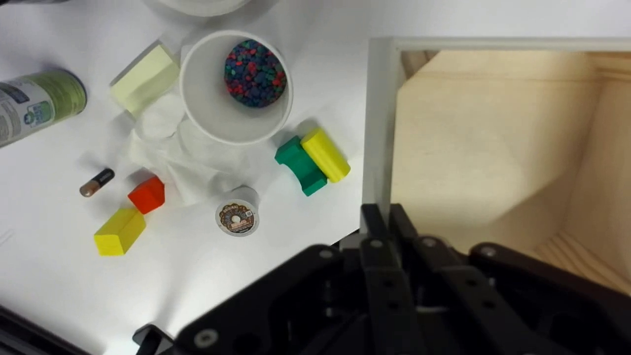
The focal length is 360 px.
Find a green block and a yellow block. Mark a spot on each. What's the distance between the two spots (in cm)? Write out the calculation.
Green block: at (292, 157), depth ~ 40.7 cm
Yellow block: at (121, 230), depth ~ 40.9 cm
Difference in the image plane ~ 21.0 cm
Depth difference = 40.9 - 40.7 = 0.2 cm
Total distance = sqrt(difference in the image plane**2 + depth difference**2) = sqrt(21.0**2 + 0.2**2) = 21.0 cm
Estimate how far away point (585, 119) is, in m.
0.215
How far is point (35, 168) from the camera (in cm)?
42.8
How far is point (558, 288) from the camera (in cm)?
10.1
